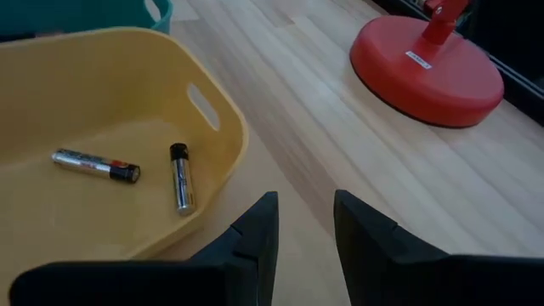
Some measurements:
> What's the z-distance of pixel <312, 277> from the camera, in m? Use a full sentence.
Relative to the camera, pixel <312, 277> sits at a depth of 0.145 m.
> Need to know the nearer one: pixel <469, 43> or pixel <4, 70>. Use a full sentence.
Measured from the camera, the closer of pixel <469, 43> and pixel <4, 70> is pixel <4, 70>.
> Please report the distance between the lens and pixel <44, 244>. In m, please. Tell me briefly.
The depth at pixel <44, 244> is 0.126 m.
